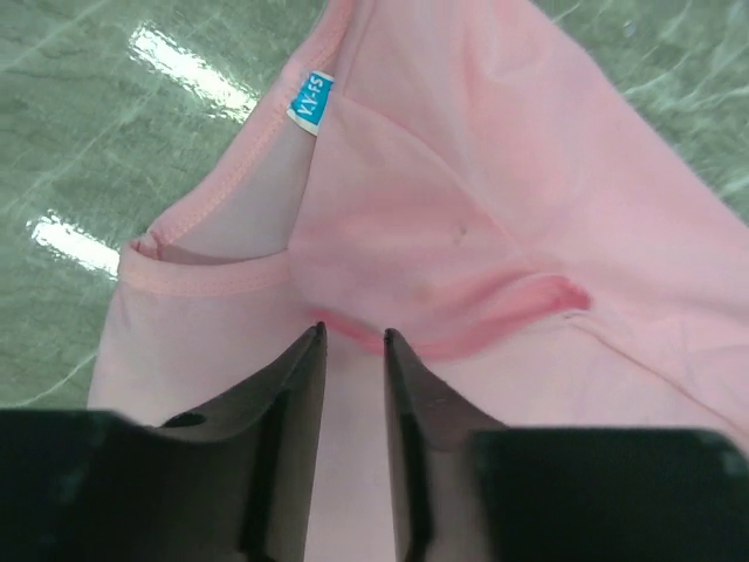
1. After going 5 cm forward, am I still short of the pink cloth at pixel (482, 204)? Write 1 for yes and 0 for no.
1
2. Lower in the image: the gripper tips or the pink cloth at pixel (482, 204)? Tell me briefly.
In the image, the gripper tips appear lower than the pink cloth at pixel (482, 204).
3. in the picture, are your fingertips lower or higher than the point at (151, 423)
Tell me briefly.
In the picture, the fingertips appear higher than the point at (151, 423).
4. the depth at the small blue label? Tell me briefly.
20.0 cm or so.
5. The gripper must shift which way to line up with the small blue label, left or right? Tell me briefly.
Looks like left.
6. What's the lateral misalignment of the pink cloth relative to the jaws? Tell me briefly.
My estimate is 5.9 cm right.
